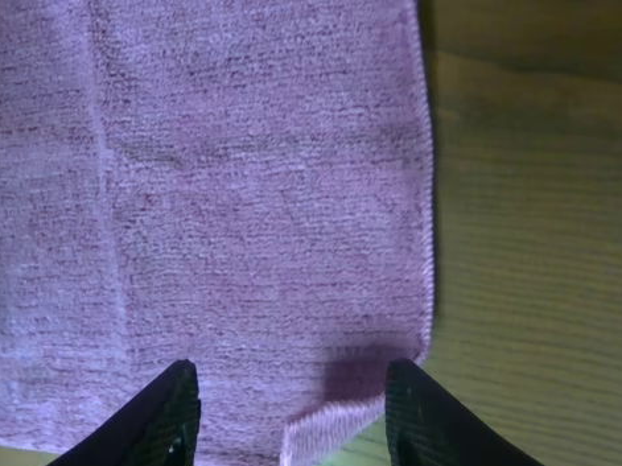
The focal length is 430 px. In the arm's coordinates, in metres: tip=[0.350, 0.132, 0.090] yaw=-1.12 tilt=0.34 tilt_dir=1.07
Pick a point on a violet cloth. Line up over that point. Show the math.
Violet cloth: pixel (151, 157)
Going straight down, the gripper lands at: (332, 280)
Error right in the picture ≈ -0.086 m
Error up in the picture ≈ 0.054 m
Picture right, in the arm's axes = (cos(yaw), sin(yaw)) = (cos(-1.12), sin(-1.12)) = (0.436, -0.900)
Picture up, in the arm's axes = (-sin(yaw), cos(yaw)) = (0.900, 0.436)
Move = error right × picture right + error up × picture up = -0.086 × (0.436, -0.900) + 0.054 × (0.900, 0.436) = (0.011, 0.101) m
Target = tip + move = (0.350, 0.132) + (0.011, 0.101) = (0.361, 0.233) m
Distance to move = √(0.011² + 0.101²) = 0.102 m
Lined up already (within 0.02 m)? 0.102 ≥ 0.02, so no
